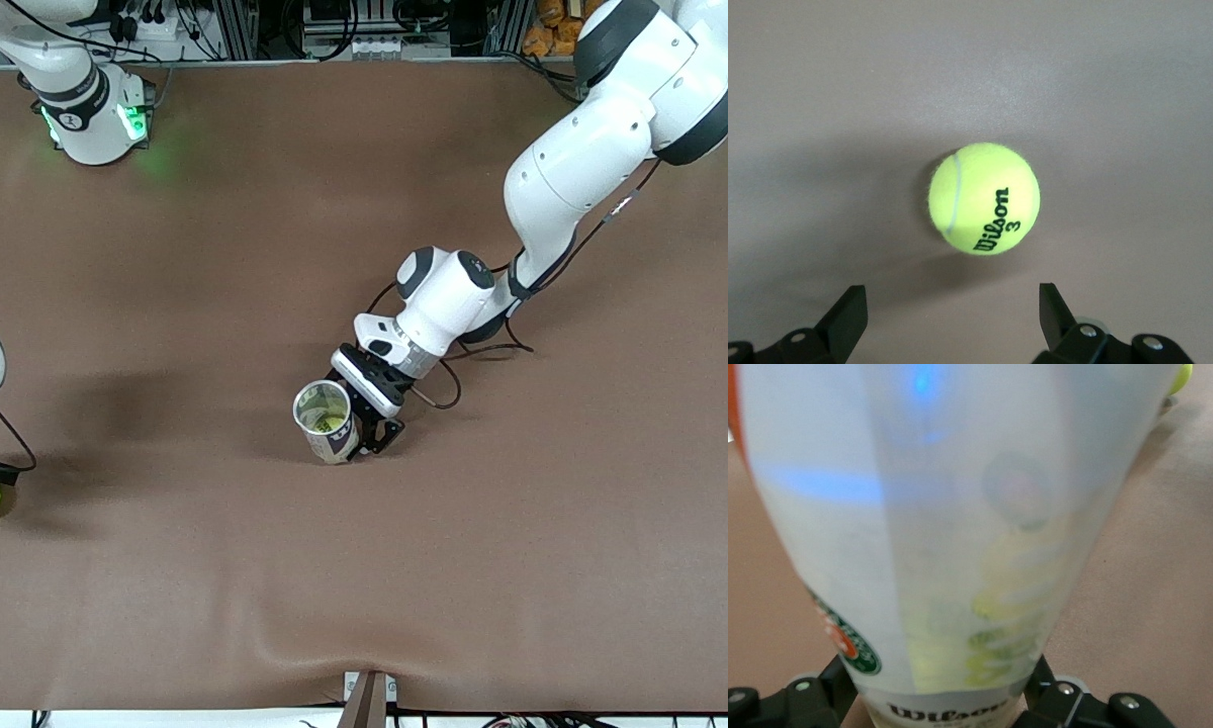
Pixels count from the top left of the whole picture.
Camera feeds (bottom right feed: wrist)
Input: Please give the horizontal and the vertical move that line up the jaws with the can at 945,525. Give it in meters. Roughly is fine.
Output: right by 0.01; up by 0.07
